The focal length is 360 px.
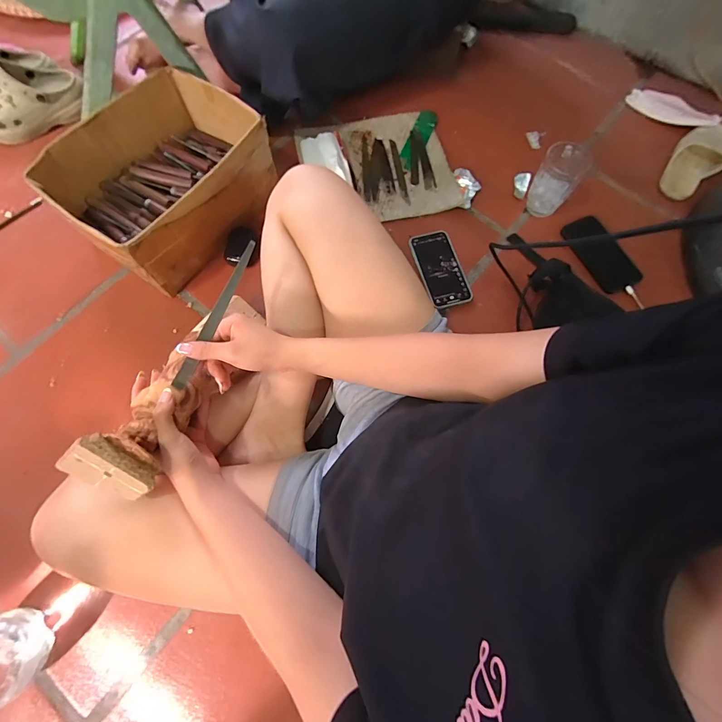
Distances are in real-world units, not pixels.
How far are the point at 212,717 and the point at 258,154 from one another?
0.86 metres

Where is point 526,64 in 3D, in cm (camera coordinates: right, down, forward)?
(42.9, -76.8, 91.9)

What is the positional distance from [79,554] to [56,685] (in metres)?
0.24

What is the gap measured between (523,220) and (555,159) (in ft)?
0.38

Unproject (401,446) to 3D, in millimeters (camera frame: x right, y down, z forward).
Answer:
(39, 83, 346)

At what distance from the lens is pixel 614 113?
2.802ft

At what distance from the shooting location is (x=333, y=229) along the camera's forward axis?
47.9 cm

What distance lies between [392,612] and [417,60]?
3.256 ft

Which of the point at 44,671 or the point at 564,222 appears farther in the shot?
the point at 564,222

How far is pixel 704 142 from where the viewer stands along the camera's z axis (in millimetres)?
794

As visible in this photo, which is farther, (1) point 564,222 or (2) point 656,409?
(1) point 564,222

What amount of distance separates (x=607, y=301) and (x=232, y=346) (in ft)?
2.02

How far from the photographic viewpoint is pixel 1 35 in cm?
90.7

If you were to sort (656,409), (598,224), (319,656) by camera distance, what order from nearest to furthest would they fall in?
1. (656,409)
2. (319,656)
3. (598,224)

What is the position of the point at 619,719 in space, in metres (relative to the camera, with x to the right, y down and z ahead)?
(0.097, 0.135, 0.134)

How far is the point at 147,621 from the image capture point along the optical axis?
1.679 ft

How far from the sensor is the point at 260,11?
22.77 inches

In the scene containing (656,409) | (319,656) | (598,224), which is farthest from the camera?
(598,224)

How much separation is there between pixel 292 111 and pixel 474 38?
0.53 metres

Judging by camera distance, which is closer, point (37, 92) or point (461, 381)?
point (461, 381)

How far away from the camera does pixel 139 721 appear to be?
476mm

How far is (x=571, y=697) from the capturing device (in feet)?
0.48

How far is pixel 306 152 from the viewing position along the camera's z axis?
77.3 cm
